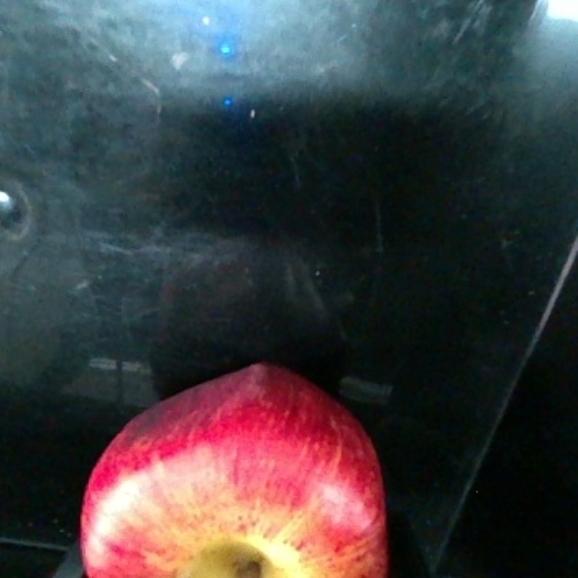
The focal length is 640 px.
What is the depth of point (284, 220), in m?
0.166
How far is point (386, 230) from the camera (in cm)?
16.9
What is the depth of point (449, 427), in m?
0.196
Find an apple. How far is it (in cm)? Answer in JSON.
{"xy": [237, 524], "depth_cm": 12.3}
